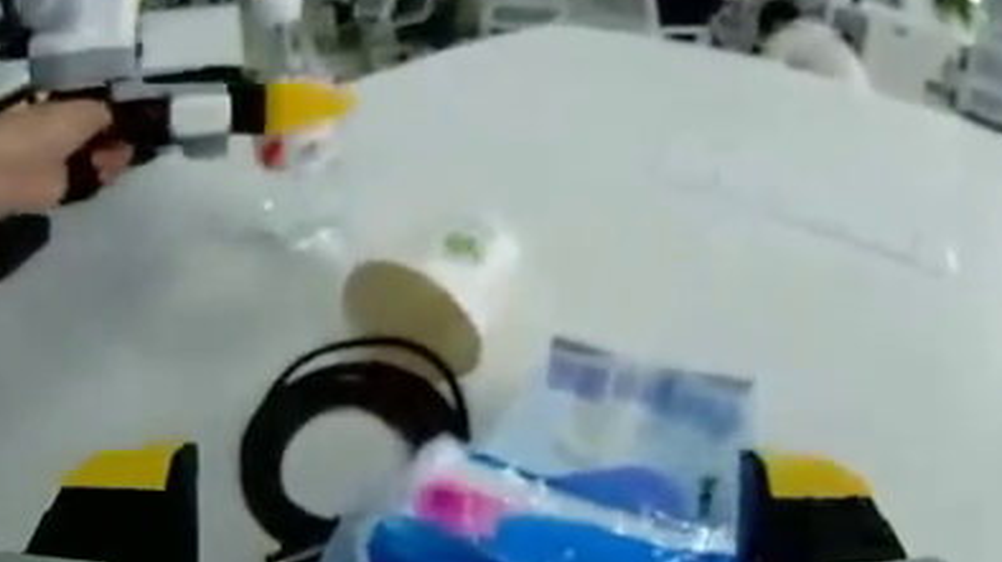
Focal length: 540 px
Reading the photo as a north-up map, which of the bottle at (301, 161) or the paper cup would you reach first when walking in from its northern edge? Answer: the bottle
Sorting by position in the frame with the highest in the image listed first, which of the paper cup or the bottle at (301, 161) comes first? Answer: the bottle
